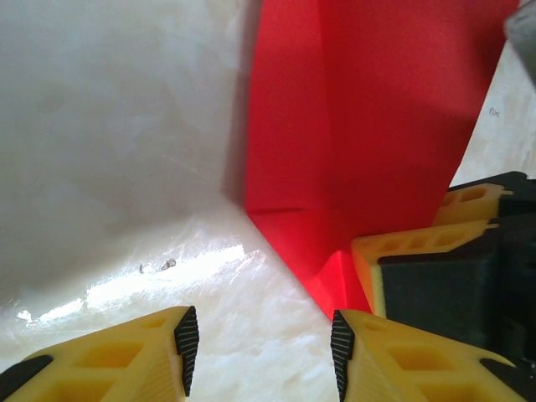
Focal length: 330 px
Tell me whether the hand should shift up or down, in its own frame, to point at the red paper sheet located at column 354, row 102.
Up.
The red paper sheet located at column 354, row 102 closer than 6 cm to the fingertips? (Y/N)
N.
